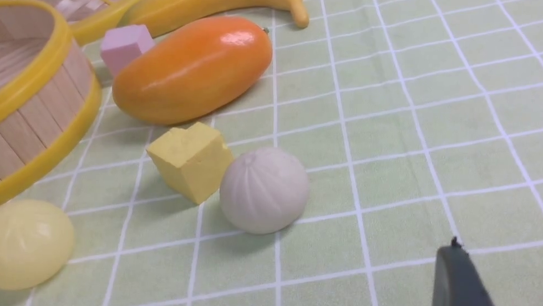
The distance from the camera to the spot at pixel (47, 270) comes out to 29.7 centimetres.
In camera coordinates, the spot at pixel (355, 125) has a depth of 34.3 centimetres.
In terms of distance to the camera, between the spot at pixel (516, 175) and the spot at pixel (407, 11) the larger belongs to the spot at pixel (407, 11).
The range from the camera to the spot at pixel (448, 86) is 34.9 centimetres.
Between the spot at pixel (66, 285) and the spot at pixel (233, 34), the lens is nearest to the spot at pixel (66, 285).
